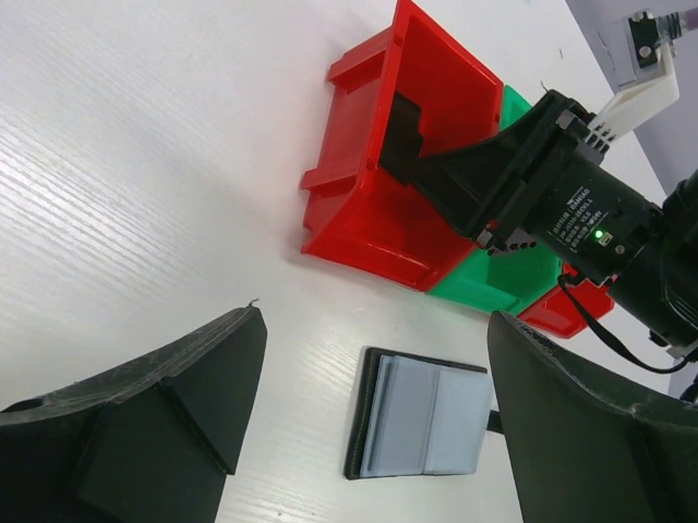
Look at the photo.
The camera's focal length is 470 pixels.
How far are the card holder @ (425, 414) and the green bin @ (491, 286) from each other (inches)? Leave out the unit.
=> 5.2
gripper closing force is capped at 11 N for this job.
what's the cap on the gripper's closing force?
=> the closing force is capped at 11 N.
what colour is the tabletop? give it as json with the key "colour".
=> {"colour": "white"}
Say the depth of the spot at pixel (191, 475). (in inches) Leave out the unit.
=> 3.9
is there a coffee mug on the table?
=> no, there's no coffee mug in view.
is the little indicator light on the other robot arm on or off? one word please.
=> on
